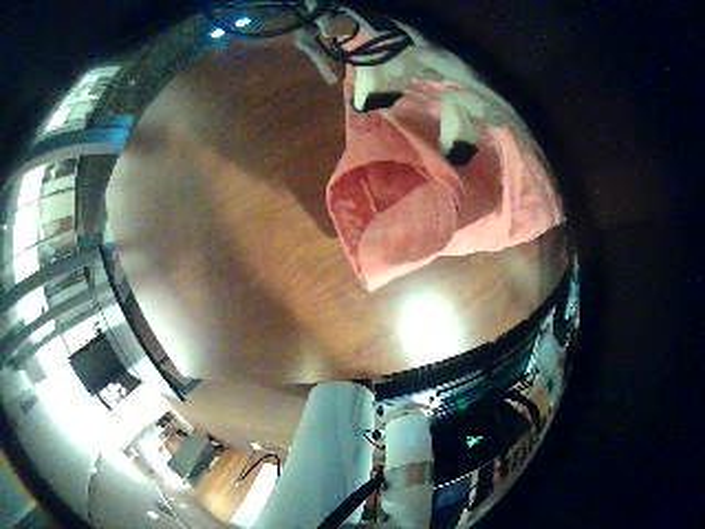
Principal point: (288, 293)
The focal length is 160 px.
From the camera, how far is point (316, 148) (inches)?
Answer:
roughly 4.6 inches
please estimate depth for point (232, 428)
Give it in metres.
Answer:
roughly 2.705 metres
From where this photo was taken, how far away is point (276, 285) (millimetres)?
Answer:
roughly 181 millimetres
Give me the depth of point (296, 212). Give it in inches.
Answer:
roughly 5.7 inches
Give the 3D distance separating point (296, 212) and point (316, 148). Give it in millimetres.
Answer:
roughly 63 millimetres
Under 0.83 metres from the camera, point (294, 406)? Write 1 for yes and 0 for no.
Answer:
0
